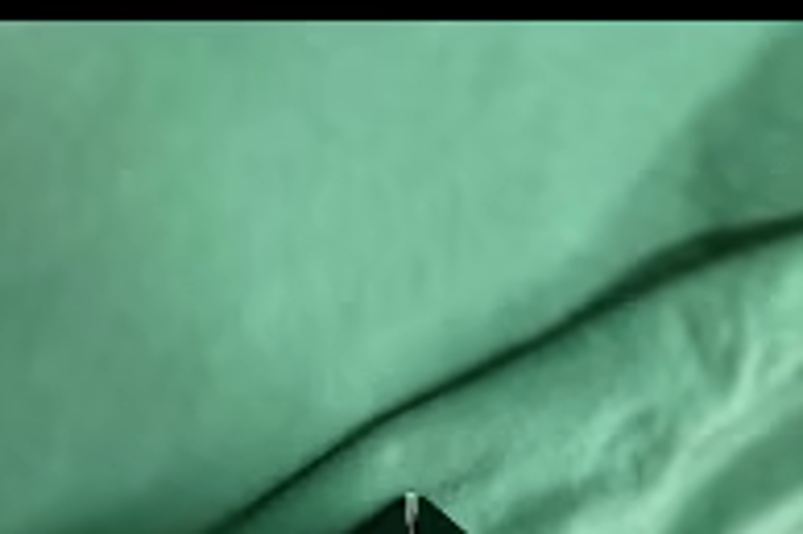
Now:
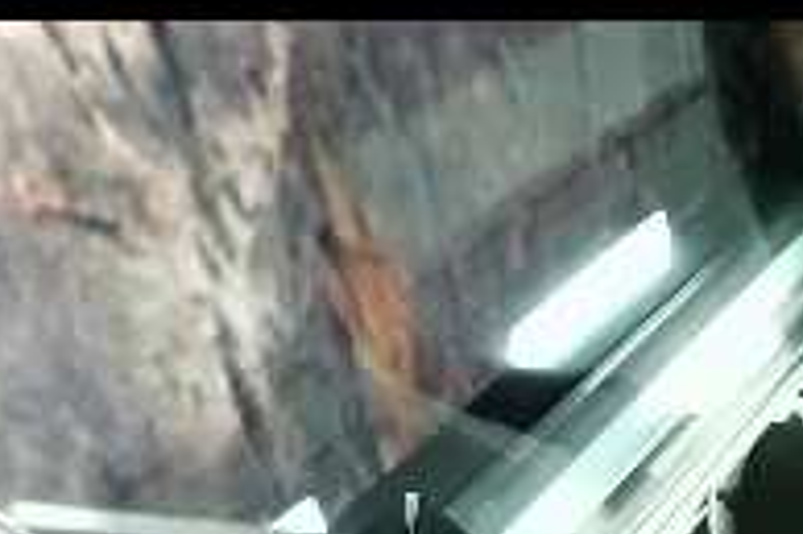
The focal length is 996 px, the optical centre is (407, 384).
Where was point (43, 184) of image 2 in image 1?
out of view
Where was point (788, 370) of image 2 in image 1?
out of view
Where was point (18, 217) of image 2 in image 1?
out of view
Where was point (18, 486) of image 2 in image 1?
out of view
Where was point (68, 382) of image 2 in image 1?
out of view
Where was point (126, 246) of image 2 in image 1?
out of view
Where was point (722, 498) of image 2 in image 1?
out of view
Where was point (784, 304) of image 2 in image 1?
out of view
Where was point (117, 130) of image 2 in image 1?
out of view
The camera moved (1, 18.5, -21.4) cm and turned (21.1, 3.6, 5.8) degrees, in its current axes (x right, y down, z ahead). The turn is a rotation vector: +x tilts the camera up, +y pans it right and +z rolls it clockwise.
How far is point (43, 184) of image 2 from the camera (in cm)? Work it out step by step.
Match in image 1: out of view, so can't triangulate
Depth by eye: about 34.2 cm
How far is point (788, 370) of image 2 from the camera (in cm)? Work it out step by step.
Match in image 1: out of view, so can't triangulate
Depth by eye: about 74.3 cm
